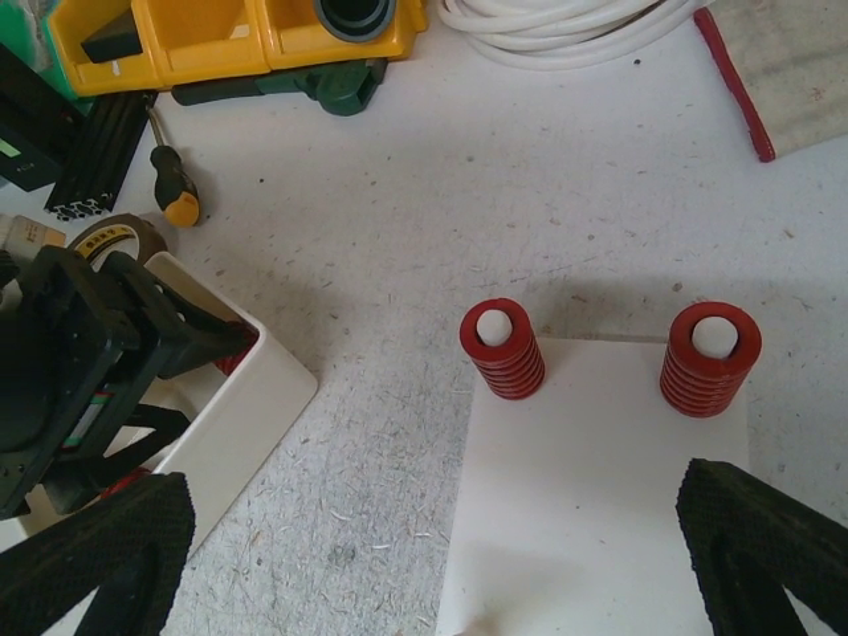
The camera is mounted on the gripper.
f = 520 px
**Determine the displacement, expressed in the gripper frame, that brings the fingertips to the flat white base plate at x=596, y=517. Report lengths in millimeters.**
right by 75 / down by 107 / forward by 91

